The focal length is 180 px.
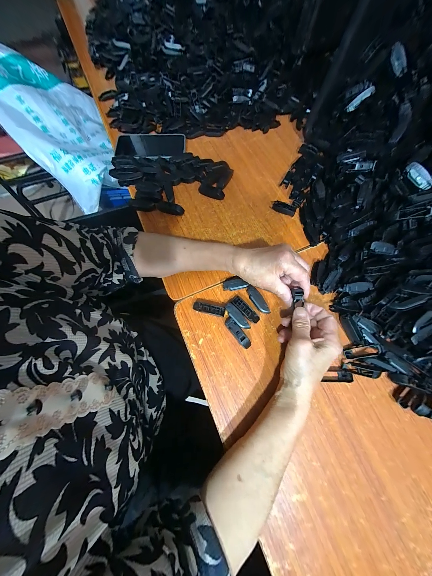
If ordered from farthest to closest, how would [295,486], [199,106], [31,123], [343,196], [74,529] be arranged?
[31,123], [199,106], [343,196], [295,486], [74,529]

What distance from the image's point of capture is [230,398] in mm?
290

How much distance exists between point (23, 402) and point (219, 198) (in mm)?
417

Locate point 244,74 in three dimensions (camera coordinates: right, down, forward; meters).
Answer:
(0.068, -0.520, 0.445)

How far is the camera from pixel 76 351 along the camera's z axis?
20.9cm

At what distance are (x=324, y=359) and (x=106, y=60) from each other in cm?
88.2

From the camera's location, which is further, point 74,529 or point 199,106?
point 199,106

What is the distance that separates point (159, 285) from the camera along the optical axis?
621mm

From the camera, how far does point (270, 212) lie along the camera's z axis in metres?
0.395

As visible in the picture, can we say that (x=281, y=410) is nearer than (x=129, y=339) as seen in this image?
Yes

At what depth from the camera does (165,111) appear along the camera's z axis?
1.474 ft

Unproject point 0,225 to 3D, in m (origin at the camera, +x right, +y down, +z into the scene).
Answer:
(-0.206, -0.060, 0.174)

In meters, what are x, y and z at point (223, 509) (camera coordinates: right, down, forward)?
(0.009, 0.256, 0.211)

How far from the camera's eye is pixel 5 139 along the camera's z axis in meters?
0.781

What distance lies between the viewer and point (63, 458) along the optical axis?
0.516 ft

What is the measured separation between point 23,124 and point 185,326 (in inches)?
38.06

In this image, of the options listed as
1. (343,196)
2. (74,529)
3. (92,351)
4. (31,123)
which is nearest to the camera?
(74,529)

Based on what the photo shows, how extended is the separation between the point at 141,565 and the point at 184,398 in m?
0.227

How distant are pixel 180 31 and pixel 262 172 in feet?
1.446

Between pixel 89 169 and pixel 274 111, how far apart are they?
0.648 m

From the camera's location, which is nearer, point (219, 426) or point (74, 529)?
point (74, 529)

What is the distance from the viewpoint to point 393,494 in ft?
0.854

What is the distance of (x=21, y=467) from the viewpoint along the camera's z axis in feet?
0.430
